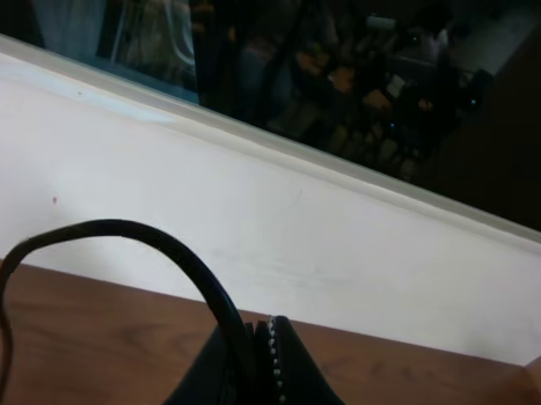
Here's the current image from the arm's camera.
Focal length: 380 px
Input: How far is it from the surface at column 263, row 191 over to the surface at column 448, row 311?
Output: About 568 millimeters
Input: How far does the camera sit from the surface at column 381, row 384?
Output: About 811 millimeters
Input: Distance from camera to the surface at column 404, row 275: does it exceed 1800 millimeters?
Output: No
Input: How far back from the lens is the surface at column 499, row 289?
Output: About 849 millimeters
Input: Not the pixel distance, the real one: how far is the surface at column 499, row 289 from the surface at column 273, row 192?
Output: About 592 millimeters
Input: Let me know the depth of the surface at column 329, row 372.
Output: About 777 millimeters
